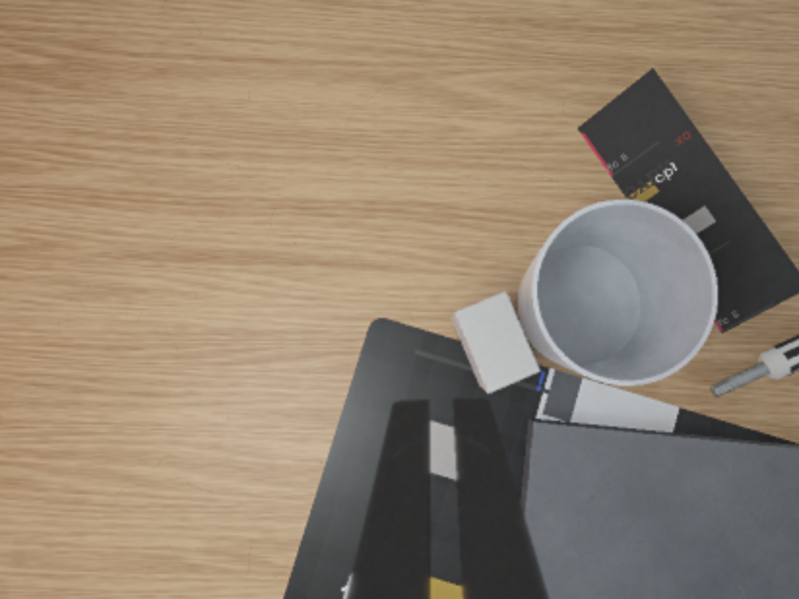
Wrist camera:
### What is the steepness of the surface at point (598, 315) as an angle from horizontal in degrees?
0 deg

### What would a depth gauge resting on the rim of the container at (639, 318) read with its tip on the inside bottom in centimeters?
9 cm

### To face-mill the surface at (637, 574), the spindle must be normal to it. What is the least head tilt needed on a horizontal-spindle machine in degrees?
90 deg

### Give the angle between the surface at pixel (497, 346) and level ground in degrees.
0 deg

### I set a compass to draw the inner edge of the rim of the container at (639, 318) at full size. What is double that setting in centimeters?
8 cm

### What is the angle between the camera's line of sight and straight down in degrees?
6 deg

